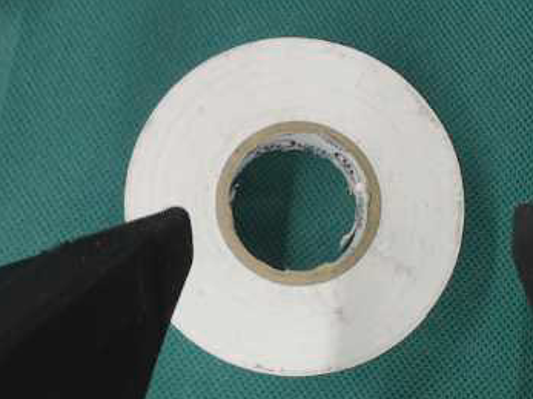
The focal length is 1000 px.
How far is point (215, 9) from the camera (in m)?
0.24
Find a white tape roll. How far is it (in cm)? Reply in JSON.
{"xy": [318, 97], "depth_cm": 22.3}
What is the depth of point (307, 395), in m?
0.23
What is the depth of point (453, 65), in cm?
24.9
